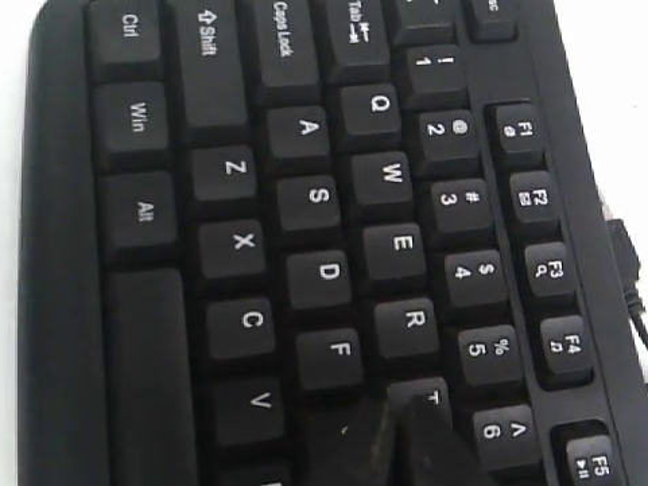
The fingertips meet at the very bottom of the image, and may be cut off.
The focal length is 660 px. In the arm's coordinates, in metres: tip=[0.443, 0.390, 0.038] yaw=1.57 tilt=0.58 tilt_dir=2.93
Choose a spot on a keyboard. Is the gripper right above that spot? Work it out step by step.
Keyboard: pixel (299, 207)
Going straight down, the gripper lands at: (376, 473)
Gap right in the image ~ -0.019 m
Gap up in the image ~ 0.061 m
Image right, in the arm's axes = (cos(yaw), sin(yaw)) = (cos(1.57), sin(1.57)) = (0.001, 1.000)
Image up, in the arm's axes = (-sin(yaw), cos(yaw)) = (-1.000, 0.001)
Move = gap right * image right + gap up * image up = -0.019 * (0.001, 1.000) + 0.061 * (-1.000, 0.001) = (-0.061, -0.019) m
New position = tip + move = (0.443, 0.390) + (-0.061, -0.019) = (0.382, 0.371) m
Length of the move = sqrt((-0.061)**2 + (-0.019)**2) = 0.064 m
Lined up (within 0.02 m)? 0.064 >= 0.02, so no
